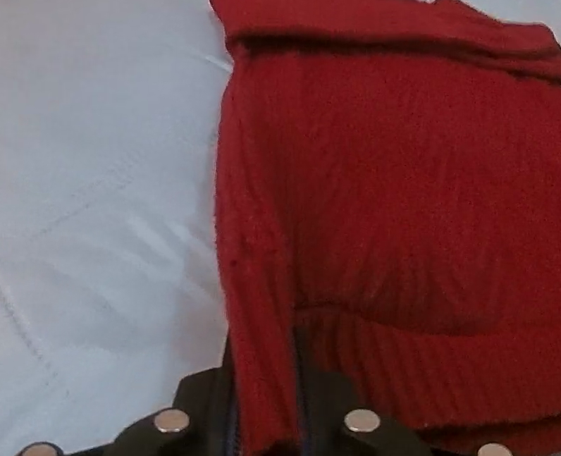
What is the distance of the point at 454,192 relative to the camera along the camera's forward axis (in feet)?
0.732

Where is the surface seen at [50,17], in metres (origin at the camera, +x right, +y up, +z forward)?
(-0.297, 0.274, 0.458)

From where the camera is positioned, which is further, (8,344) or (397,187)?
(397,187)

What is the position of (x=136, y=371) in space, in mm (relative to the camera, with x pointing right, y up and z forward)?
(-64, -64, 179)

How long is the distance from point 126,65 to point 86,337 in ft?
0.886

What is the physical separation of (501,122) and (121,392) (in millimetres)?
292

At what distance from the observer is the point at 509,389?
0.460 feet

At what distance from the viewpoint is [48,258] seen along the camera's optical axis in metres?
0.212

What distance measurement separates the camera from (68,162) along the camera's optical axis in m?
0.266

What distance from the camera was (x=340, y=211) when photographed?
208 mm

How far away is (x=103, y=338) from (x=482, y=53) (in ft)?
1.258

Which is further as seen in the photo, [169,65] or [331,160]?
[169,65]

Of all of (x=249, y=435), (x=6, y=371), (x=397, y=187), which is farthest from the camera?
(x=397, y=187)

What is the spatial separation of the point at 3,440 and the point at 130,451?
139 millimetres

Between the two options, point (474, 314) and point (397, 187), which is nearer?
point (474, 314)

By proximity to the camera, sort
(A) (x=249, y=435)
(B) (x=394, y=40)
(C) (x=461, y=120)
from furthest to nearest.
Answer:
(B) (x=394, y=40) → (C) (x=461, y=120) → (A) (x=249, y=435)

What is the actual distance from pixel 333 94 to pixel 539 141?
0.501 feet

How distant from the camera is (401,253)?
193mm

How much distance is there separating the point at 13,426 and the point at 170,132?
0.213 meters

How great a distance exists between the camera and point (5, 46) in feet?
1.325

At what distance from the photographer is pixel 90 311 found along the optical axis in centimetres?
19.5

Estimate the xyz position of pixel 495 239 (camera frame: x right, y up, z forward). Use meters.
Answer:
(0.110, -0.006, 0.203)

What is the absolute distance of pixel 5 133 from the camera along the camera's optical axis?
288 mm
